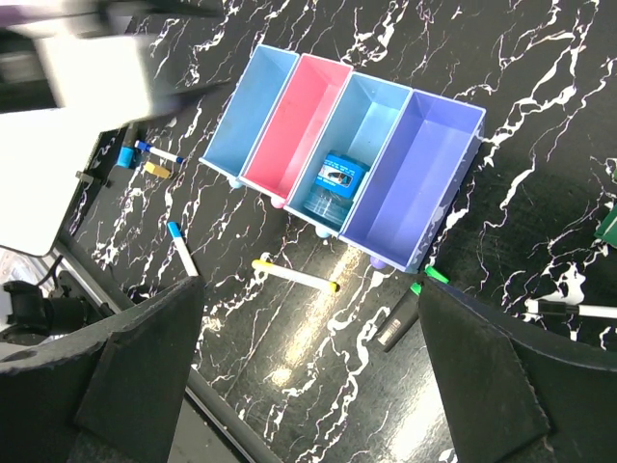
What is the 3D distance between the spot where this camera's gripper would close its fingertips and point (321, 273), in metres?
0.323

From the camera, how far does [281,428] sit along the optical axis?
1.530ft

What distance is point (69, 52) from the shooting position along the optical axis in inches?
7.02

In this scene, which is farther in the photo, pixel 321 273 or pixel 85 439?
pixel 321 273

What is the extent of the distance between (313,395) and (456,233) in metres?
0.253

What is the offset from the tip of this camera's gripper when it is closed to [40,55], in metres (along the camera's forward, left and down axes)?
(0.039, 0.136, -0.110)

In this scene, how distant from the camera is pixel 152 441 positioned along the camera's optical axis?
104mm

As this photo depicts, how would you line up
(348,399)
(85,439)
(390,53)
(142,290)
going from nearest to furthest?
(85,439) < (348,399) < (390,53) < (142,290)

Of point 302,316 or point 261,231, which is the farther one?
point 261,231

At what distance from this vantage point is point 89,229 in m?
0.693

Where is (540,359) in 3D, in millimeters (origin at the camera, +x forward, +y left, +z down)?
(70, -43, 23)

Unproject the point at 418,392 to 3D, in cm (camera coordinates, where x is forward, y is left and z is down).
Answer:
(40.1, -11.4, 16.7)

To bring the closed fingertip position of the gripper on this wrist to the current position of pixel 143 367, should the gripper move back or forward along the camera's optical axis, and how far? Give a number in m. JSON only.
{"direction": "back", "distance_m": 0.052}

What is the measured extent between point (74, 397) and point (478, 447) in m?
0.094

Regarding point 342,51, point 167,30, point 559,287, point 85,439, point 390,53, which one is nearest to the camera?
point 85,439

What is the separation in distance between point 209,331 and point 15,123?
0.485m

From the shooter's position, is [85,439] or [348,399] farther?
[348,399]

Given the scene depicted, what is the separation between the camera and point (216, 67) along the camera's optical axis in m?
0.604

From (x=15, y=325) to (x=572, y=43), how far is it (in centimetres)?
76.9

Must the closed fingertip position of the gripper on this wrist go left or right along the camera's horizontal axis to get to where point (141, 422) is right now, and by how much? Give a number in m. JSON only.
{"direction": "left", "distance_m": 0.042}

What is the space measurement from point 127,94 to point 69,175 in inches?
23.14

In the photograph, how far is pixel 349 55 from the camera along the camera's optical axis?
497 millimetres

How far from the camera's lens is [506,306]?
376mm

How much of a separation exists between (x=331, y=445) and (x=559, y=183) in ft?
1.232

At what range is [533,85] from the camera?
0.393 meters

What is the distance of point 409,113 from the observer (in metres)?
0.390

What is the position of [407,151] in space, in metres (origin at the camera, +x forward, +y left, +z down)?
(0.434, -0.109, -0.096)
